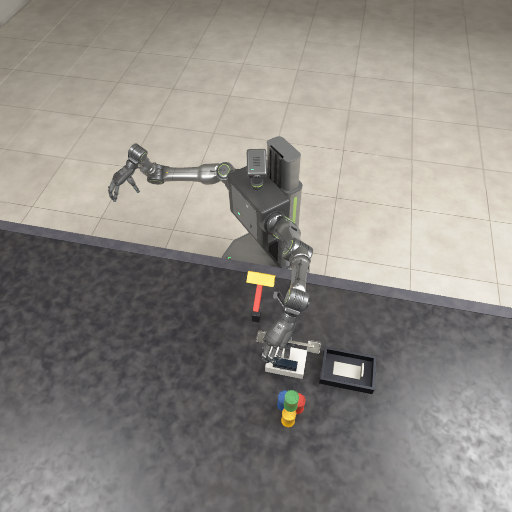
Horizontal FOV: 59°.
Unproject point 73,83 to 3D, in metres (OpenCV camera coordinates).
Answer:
(-1.900, -1.796, 4.695)

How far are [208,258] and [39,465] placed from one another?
1122 mm

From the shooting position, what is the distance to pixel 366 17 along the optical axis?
5.483 m

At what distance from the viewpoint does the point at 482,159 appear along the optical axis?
12.952 ft

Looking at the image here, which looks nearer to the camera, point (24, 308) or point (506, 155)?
point (24, 308)

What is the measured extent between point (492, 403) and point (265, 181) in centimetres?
147.9

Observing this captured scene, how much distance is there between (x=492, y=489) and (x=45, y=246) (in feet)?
7.387

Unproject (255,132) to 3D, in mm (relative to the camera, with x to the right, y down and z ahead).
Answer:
(-5, -1149, 4194)

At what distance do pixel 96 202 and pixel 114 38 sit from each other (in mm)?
2627

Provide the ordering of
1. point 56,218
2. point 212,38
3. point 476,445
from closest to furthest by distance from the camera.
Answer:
point 476,445 < point 56,218 < point 212,38

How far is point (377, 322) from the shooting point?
6.725 feet

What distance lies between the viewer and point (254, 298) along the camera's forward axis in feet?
6.991

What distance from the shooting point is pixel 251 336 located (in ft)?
6.605

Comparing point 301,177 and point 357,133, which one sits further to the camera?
point 357,133

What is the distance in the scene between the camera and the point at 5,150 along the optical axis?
13.357 feet

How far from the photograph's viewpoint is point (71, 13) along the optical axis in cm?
560.6

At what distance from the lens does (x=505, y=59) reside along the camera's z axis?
4900mm

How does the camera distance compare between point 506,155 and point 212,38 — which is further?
point 212,38

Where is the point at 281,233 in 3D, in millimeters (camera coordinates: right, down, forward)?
(122, -108, 2165)

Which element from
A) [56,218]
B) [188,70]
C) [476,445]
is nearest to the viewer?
[476,445]

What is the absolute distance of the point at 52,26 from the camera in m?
5.415

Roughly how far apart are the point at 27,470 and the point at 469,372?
5.902 ft

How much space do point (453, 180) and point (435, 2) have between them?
3255mm
